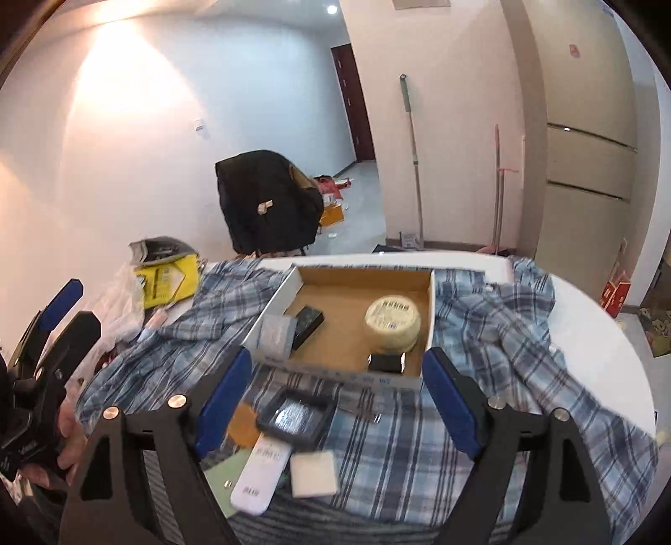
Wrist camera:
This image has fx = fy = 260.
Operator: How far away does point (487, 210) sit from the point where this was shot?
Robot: About 136.1 cm
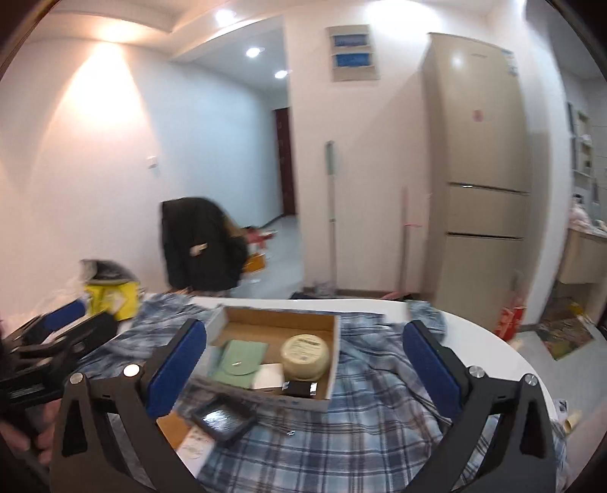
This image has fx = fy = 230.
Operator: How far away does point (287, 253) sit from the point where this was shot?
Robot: About 290.8 cm
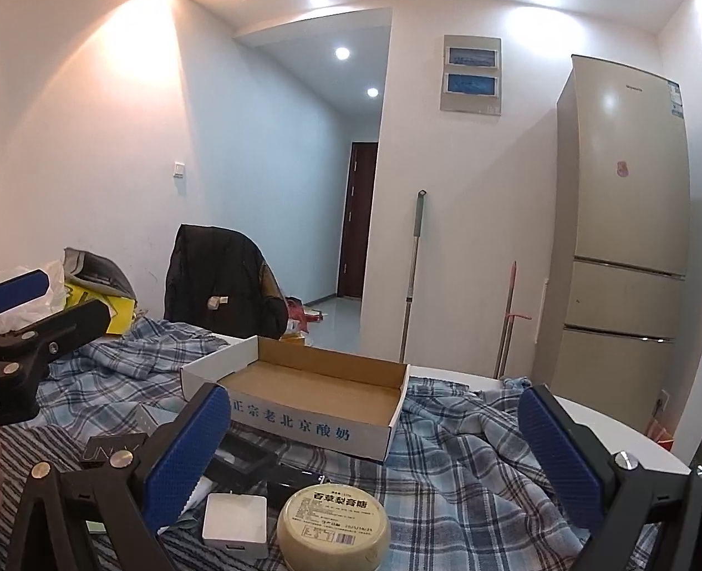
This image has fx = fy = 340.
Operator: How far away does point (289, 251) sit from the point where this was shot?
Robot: About 349.4 cm
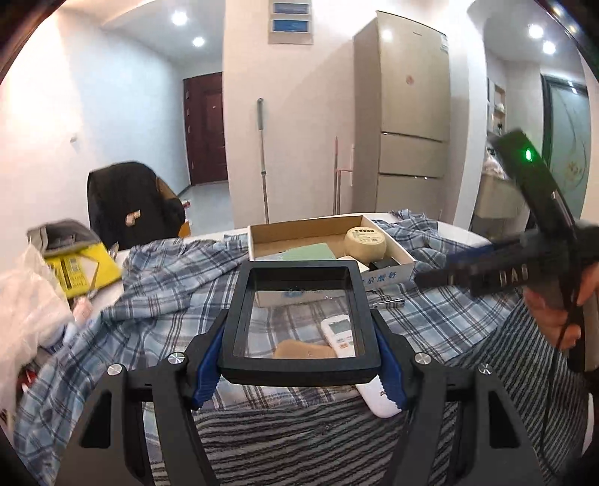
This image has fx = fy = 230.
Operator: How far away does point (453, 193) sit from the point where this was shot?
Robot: About 147.4 cm
